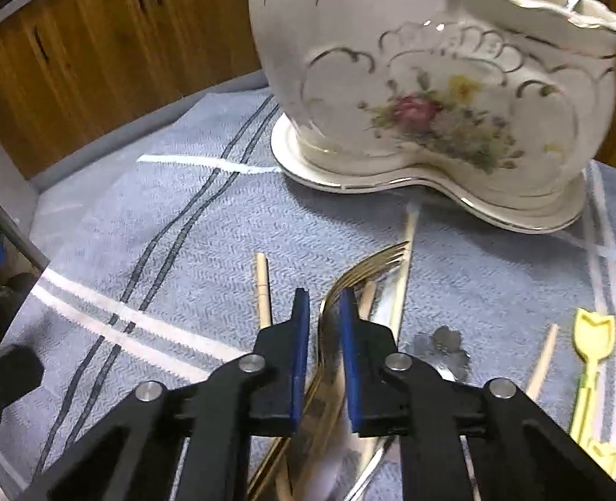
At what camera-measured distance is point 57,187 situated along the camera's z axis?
3.626 ft

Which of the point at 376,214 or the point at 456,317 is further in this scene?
the point at 376,214

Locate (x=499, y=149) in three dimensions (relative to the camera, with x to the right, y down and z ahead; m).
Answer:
(0.075, -0.038, 0.110)

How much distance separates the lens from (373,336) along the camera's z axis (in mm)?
95

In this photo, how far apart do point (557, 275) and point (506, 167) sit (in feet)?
0.23

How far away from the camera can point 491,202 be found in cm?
13.7

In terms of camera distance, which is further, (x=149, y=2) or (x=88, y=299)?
(x=149, y=2)

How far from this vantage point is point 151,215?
0.639ft

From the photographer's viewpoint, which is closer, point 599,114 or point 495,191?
point 599,114

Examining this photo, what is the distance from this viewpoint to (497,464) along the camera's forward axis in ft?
0.16

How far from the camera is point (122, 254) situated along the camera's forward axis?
0.18 meters

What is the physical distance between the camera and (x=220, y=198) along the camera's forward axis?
195 millimetres

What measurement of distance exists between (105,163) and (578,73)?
1431 millimetres

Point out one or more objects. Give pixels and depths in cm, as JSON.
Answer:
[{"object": "cream two-pot ceramic holder", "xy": [423, 80], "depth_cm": 10.7}, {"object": "flower-headed spoon", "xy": [442, 346], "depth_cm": 12.2}, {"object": "gold fork", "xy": [369, 267], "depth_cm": 15.0}]

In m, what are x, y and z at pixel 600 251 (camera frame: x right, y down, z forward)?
(0.165, 0.006, 0.135)

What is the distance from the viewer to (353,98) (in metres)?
0.12

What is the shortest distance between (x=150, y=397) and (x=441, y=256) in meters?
0.14

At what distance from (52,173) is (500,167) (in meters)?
1.54
